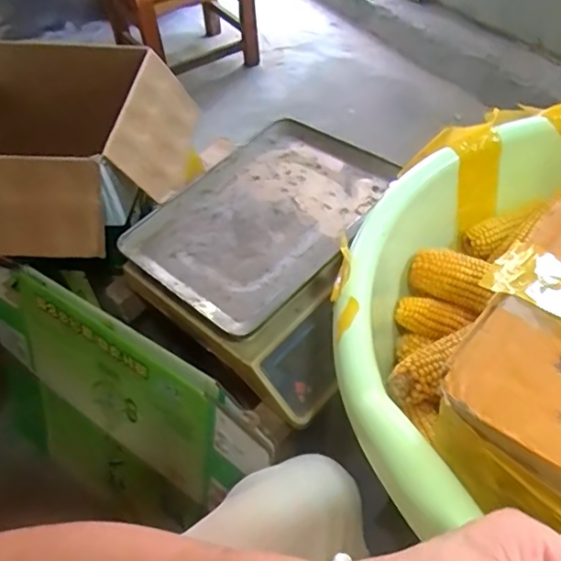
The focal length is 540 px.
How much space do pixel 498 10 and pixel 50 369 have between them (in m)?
1.509

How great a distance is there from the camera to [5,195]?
0.679 meters

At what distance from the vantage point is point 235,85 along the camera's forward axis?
1749mm

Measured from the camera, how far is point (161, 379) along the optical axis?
674mm

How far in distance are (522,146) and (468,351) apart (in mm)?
360

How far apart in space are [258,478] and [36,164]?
460mm

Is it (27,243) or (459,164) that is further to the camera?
(27,243)

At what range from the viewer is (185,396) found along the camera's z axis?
2.166ft

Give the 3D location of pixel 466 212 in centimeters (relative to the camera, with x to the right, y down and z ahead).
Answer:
(22.0, -8.1, 64.1)

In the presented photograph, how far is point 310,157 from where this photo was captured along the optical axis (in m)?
0.751

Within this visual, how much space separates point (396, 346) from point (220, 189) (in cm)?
32.6

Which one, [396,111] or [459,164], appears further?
[396,111]

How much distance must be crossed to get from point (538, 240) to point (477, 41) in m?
1.444

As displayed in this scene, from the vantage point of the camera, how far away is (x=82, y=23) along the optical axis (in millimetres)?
1804

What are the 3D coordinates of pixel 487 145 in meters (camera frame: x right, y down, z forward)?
(0.229, -0.150, 0.601)

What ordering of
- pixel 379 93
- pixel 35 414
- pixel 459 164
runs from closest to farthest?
pixel 459 164, pixel 35 414, pixel 379 93

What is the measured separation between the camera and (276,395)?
0.590 meters

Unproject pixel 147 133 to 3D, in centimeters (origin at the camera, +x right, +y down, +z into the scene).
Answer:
(-18.4, -20.3, 74.9)

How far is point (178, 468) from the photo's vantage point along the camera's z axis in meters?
0.774

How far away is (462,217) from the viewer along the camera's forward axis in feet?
2.113

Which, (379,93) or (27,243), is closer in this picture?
(27,243)

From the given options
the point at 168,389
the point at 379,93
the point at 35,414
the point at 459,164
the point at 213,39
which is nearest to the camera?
the point at 459,164

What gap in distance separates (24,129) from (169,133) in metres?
0.327
